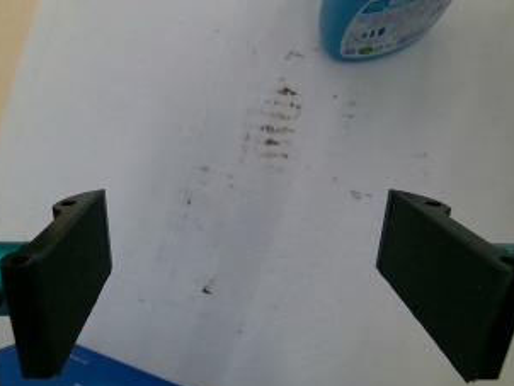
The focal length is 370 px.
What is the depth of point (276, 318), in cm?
29.6
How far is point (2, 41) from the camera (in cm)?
39.1
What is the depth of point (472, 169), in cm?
28.1
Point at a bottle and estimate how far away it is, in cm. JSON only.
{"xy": [370, 28], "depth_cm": 25.4}
